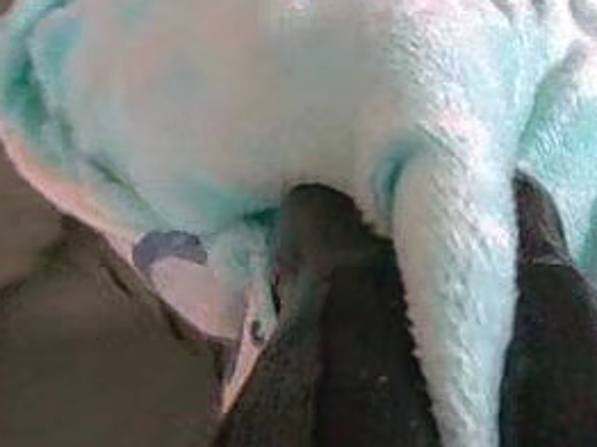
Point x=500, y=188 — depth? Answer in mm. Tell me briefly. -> Maybe 75mm.
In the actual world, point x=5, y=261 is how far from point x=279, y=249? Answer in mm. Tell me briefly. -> The distance is about 483mm.
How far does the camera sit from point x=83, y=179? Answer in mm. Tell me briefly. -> Estimated at 139mm.
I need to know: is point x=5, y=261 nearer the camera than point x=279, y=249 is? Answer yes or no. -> no
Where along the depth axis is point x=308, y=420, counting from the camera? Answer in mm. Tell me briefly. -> About 63mm from the camera.
